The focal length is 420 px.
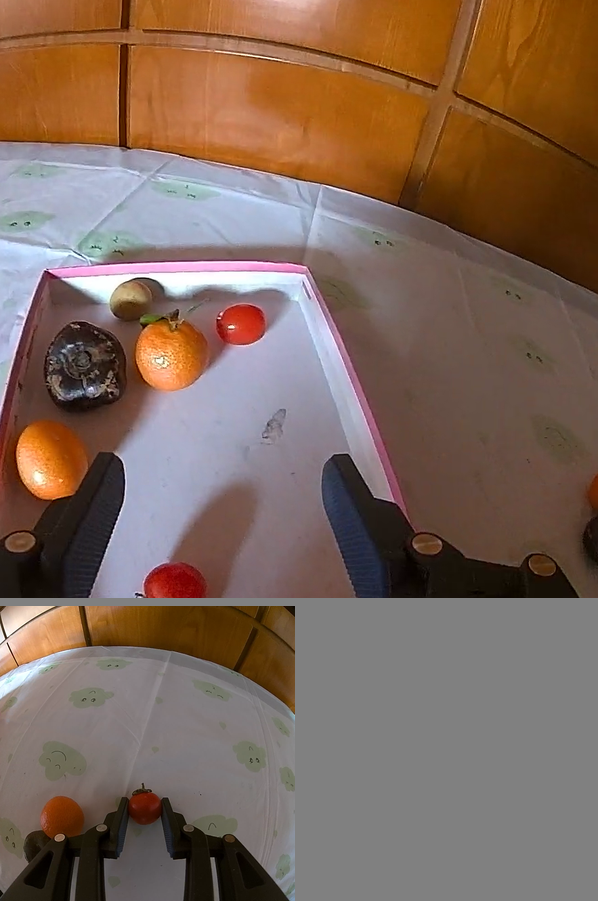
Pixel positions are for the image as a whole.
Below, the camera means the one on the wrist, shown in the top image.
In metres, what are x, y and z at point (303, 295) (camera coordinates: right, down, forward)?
(0.003, -0.003, 0.302)

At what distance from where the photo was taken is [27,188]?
38.1cm

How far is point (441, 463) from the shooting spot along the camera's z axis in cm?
24.3

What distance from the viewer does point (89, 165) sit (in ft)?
1.43

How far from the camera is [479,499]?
229 mm

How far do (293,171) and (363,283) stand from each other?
8.92 inches

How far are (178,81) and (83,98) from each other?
0.472 ft

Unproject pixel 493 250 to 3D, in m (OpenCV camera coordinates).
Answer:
(0.260, -0.069, 0.508)

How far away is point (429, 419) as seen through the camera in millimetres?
268

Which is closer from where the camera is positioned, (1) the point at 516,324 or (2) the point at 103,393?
(2) the point at 103,393

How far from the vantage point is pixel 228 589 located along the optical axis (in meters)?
0.15

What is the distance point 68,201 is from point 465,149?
46.3cm

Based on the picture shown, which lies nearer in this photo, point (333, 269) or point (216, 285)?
point (216, 285)

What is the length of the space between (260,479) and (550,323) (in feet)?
1.28

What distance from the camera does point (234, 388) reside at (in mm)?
242

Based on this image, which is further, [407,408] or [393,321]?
[393,321]

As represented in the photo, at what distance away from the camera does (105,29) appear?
0.41m
